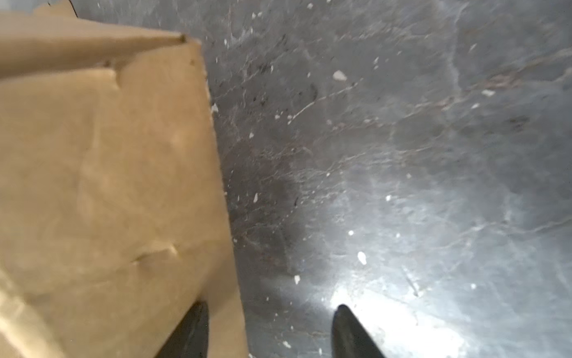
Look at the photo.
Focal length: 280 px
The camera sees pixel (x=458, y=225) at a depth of 15 centimetres.
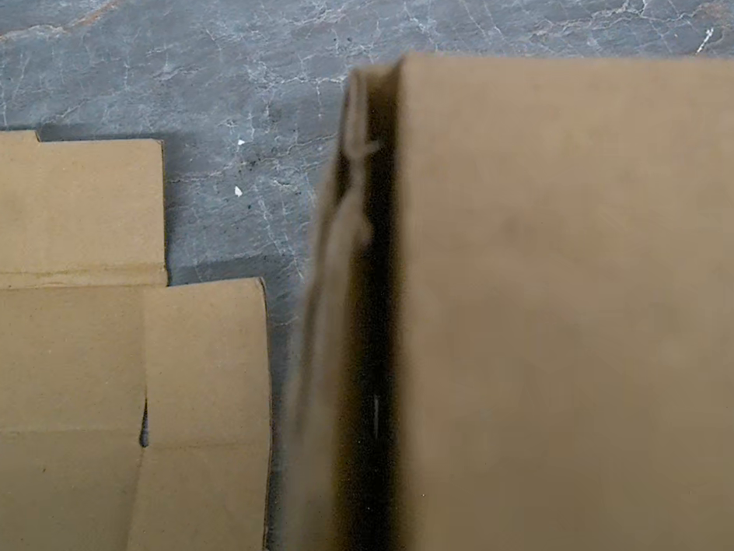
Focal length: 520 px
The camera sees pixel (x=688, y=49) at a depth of 24 centimetres.
